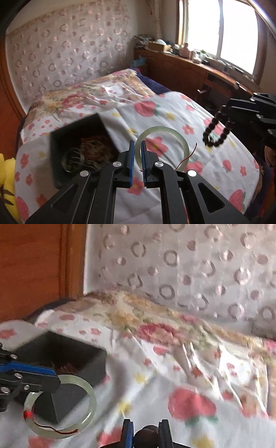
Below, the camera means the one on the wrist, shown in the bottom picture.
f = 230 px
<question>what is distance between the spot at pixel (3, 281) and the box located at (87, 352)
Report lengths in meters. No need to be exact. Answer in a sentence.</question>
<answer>The direct distance between the spot at pixel (3, 281) and the box located at (87, 352) works out to 0.9 m.</answer>
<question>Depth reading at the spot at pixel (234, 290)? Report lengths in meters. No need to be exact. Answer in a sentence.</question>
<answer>The camera is separated from the spot at pixel (234, 290) by 1.9 m.</answer>
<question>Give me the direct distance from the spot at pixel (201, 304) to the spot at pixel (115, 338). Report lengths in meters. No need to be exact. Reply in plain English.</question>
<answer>Straight-line distance, the spot at pixel (201, 304) to the spot at pixel (115, 338): 1.2 m.</answer>
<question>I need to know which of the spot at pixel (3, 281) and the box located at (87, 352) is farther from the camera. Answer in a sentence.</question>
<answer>Of the spot at pixel (3, 281) and the box located at (87, 352), the one farther from the camera is the spot at pixel (3, 281).</answer>
